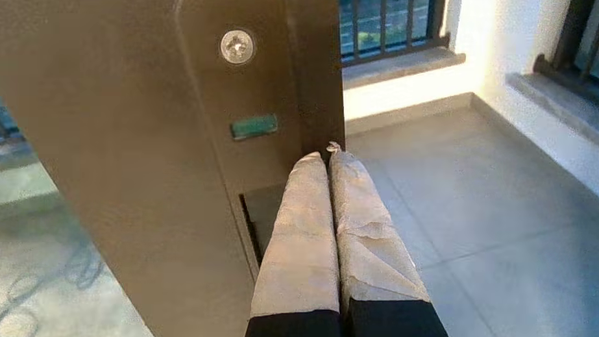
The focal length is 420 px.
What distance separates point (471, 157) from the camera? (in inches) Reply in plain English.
Point (471, 157) has a depth from the camera of 72.3 inches.
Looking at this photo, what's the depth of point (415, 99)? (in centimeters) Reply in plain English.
In camera coordinates, point (415, 99) has a depth of 206.0 centimeters.
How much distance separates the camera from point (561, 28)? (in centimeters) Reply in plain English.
Point (561, 28) sits 167.1 centimeters from the camera.
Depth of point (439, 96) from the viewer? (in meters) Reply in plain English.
The distance from the camera to point (439, 96) is 2.092 meters.
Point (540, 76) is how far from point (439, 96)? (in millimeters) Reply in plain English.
Point (439, 96) and point (540, 76) sit about 454 millimeters from each other.
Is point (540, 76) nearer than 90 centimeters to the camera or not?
no
